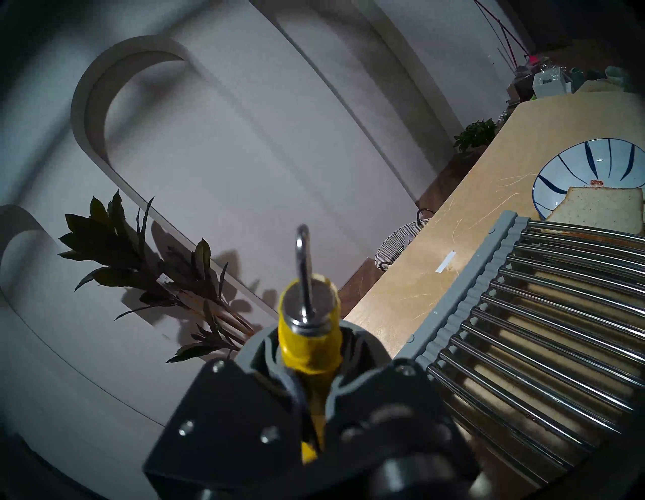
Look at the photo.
Give me the depth of the yellow-handled knife at (309, 334).
Answer: 7.9 cm.
Give me the depth of the spot at pixel (380, 299).
Answer: 42.8 cm.
Give me the depth of the spot at pixel (114, 355).
Answer: 142.9 cm.
Give me the depth of the spot at pixel (121, 104).
Answer: 123.5 cm.
Give me the depth of the spot at pixel (296, 370).
Answer: 8.5 cm.
Give me the depth of the spot at pixel (386, 10).
Answer: 146.5 cm.
From the yellow-handled knife at (309, 334), how far is the spot at pixel (386, 10)?
Answer: 228.9 cm.
